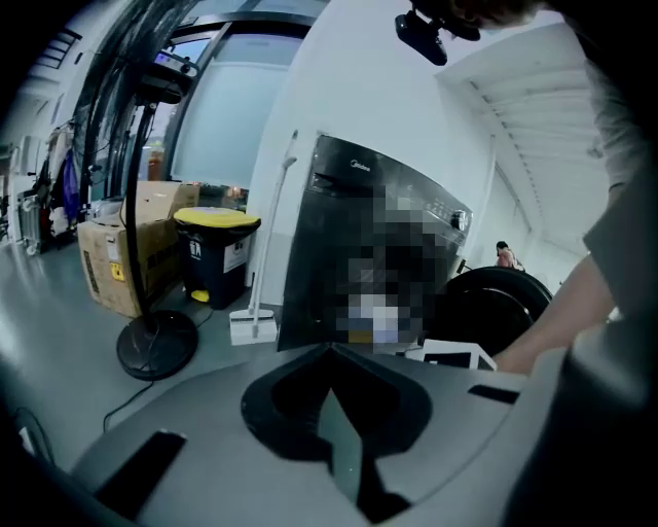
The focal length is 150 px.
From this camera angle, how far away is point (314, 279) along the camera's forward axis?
1.307 ft

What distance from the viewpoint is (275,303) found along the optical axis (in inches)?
40.49

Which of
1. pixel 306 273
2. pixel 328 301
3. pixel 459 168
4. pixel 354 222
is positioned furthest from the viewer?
pixel 459 168

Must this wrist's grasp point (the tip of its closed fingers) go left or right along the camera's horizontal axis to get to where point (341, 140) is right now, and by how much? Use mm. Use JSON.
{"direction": "right", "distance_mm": 24}

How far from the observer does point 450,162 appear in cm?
108.0

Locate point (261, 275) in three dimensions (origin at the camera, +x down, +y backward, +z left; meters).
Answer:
(0.043, -0.615, 0.274)

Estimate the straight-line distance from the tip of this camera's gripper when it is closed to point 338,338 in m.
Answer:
0.439

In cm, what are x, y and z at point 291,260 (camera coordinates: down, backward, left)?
(-1.0, -37.4, 8.8)

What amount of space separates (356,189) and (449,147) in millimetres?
1607

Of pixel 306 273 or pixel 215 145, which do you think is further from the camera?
pixel 215 145

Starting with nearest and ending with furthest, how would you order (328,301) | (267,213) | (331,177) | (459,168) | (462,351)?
(462,351), (331,177), (328,301), (267,213), (459,168)

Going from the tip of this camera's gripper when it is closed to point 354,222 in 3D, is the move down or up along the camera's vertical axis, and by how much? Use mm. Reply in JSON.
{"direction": "up", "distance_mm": 153}

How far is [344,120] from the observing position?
2.751 ft

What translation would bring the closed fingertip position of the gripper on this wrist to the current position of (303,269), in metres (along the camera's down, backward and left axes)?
(-0.043, -0.273, 0.067)

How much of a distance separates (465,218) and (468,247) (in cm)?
170.5

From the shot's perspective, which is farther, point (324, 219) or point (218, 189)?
point (218, 189)

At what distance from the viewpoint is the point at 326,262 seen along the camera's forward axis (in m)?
0.385

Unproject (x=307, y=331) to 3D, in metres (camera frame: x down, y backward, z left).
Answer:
(0.212, -0.465, 0.062)

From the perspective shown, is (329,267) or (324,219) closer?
(324,219)

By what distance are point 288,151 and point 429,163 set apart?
1254 mm

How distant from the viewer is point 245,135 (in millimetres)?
990

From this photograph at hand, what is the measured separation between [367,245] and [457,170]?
1.658m

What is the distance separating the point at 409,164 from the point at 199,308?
181.6 centimetres

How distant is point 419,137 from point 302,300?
1.530 m

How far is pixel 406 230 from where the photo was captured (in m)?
0.380

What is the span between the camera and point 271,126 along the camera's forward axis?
0.762 m

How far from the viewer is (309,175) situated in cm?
31.0
